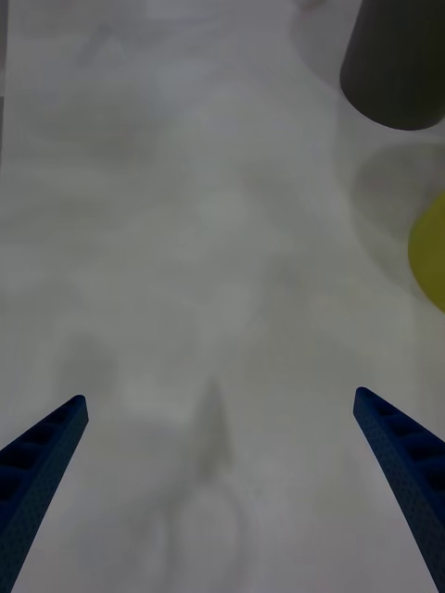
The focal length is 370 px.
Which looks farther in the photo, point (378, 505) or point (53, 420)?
point (378, 505)

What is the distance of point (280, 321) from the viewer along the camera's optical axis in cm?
35.8

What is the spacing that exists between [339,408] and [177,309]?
176mm

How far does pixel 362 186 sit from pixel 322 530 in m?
0.374

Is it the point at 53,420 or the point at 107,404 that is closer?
the point at 53,420

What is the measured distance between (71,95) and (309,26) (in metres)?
0.390

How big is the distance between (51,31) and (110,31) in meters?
0.079

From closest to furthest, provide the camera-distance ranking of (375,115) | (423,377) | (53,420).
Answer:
1. (53,420)
2. (423,377)
3. (375,115)

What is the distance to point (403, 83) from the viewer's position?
0.440m

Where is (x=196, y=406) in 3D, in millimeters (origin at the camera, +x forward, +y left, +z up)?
(316, 20, -93)

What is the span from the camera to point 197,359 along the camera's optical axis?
0.333m

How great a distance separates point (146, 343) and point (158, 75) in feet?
1.205

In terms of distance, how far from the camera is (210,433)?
310 millimetres

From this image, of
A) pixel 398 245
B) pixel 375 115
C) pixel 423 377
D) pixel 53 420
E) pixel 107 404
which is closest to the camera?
pixel 53 420

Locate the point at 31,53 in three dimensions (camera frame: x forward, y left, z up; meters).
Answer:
(0.468, 0.243, 0.320)

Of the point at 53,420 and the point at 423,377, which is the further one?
the point at 423,377

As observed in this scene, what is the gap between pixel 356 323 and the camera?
37.0 centimetres

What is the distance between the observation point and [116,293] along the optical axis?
347 millimetres

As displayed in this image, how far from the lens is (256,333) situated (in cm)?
35.0

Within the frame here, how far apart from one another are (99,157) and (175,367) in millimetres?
253

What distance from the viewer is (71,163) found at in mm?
400

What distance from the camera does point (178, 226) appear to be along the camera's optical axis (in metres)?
0.386

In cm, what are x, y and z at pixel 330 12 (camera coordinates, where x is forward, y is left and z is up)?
(58.9, -18.3, 47.0)
